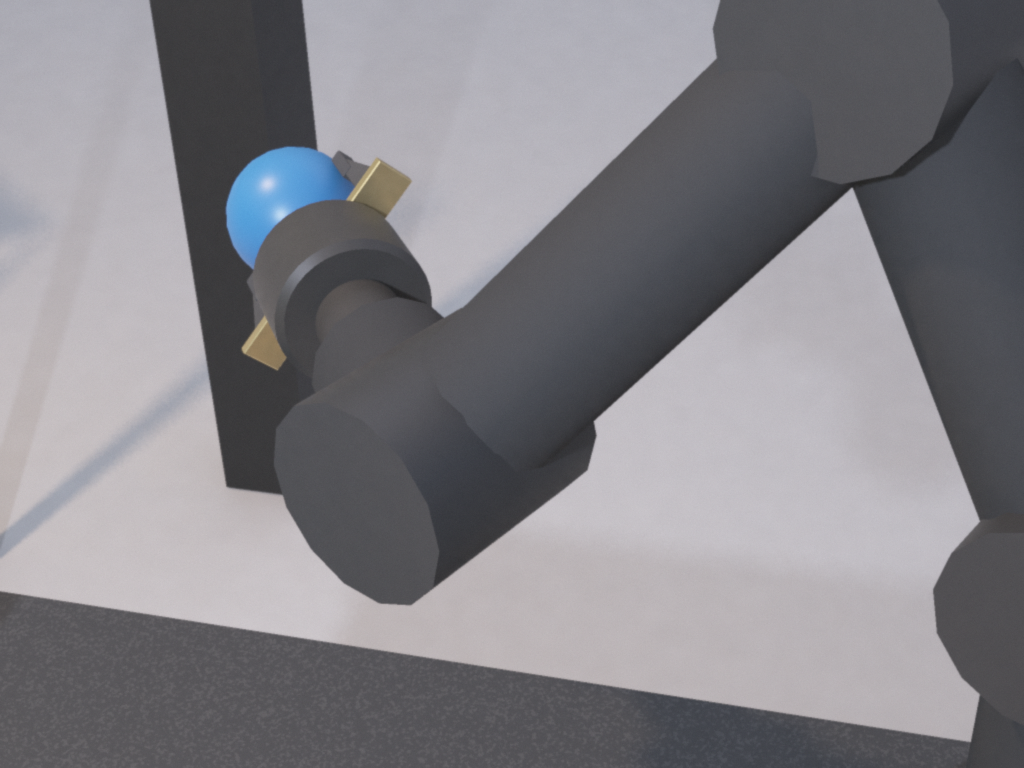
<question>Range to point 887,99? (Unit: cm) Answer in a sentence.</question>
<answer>Point 887,99 is at a depth of 47 cm.</answer>
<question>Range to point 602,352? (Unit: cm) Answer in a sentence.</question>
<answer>Point 602,352 is at a depth of 53 cm.</answer>
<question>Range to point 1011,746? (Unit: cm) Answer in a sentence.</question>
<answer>Point 1011,746 is at a depth of 57 cm.</answer>
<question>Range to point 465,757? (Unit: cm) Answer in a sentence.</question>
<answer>Point 465,757 is at a depth of 74 cm.</answer>
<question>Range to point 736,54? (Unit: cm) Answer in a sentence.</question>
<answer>Point 736,54 is at a depth of 50 cm.</answer>
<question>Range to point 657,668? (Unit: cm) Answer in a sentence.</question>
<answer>Point 657,668 is at a depth of 188 cm.</answer>
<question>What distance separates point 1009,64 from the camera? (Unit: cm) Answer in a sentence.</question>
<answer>Point 1009,64 is at a depth of 49 cm.</answer>
